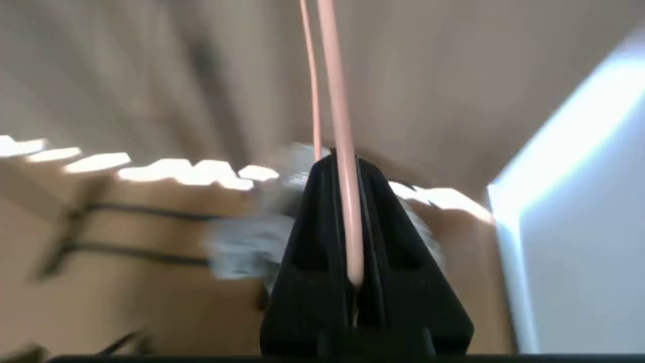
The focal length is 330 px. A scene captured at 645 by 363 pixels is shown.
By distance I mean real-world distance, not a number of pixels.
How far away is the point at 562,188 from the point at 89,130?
55.79 inches

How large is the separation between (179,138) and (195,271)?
1.457ft

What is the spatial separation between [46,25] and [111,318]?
809mm

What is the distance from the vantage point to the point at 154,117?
1.020 m

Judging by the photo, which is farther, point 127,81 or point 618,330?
point 127,81

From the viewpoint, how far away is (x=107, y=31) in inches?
29.53

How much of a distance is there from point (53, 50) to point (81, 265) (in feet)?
2.175

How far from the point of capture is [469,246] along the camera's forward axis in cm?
108.2

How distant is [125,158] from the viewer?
1.203 m

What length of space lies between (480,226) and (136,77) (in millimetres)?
1150

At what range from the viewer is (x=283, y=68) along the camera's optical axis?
0.825 metres

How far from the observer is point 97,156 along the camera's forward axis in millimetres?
1187

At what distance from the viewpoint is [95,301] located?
100.7 centimetres

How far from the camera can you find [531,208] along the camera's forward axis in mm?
954

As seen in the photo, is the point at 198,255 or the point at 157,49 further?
the point at 198,255

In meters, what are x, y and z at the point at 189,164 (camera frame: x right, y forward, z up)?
(-0.479, 1.210, 0.066)

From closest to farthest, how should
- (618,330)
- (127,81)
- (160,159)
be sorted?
(618,330)
(127,81)
(160,159)

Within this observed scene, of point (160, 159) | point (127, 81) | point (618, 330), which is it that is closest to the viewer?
point (618, 330)

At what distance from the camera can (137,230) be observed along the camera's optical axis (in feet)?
3.649

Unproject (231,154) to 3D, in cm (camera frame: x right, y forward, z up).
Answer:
(-31.8, 118.3, 10.1)

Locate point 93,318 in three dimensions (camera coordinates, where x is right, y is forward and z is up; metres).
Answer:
(-0.689, 0.986, -0.412)

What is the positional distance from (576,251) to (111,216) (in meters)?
1.402

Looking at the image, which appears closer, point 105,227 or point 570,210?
point 570,210
